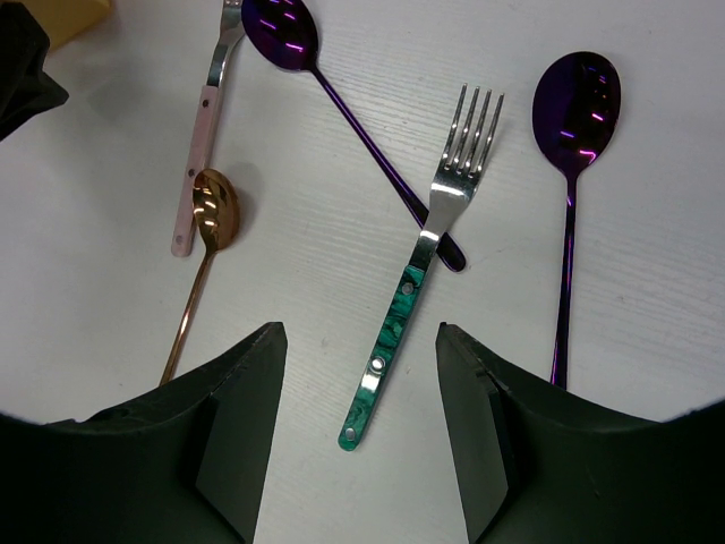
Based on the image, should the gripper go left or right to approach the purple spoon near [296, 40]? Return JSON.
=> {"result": "left"}
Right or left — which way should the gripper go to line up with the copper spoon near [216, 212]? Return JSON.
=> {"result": "left"}
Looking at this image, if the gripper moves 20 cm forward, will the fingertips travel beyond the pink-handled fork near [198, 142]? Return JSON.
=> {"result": true}
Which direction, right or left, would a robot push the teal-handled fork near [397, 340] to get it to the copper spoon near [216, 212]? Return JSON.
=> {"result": "left"}
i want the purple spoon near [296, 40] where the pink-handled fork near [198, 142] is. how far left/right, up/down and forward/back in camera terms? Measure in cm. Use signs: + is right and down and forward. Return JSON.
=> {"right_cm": -6.9, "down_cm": 5.2, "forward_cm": 3.1}
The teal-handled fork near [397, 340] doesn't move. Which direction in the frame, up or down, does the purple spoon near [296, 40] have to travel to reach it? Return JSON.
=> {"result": "down"}
